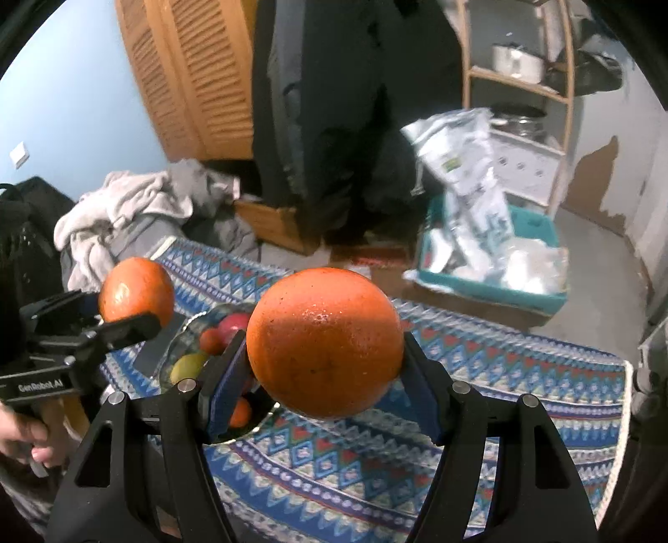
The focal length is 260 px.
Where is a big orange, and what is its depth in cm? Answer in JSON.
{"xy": [323, 336], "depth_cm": 8.5}
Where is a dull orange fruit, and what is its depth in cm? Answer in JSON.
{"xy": [137, 285], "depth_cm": 13.9}
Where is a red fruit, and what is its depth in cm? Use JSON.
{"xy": [228, 327], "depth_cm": 37.2}
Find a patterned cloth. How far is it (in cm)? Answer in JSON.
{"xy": [307, 479], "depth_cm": 24.2}
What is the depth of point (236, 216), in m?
1.038
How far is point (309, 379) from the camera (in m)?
0.085
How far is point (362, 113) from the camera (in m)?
0.437
